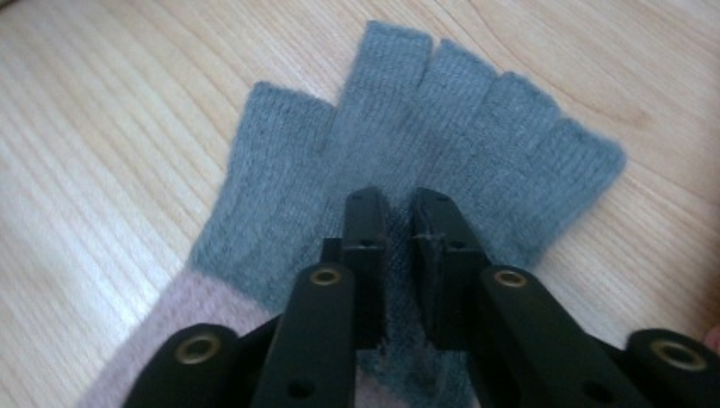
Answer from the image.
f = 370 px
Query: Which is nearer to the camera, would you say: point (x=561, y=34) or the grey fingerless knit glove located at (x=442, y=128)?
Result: the grey fingerless knit glove located at (x=442, y=128)
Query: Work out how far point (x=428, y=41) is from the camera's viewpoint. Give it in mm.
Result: 119 mm
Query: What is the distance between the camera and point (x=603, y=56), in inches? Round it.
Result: 6 in
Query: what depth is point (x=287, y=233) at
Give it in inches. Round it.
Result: 4 in
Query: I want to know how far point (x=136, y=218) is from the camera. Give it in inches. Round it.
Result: 5 in
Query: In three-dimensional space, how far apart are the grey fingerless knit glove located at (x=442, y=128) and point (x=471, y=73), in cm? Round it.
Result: 2 cm
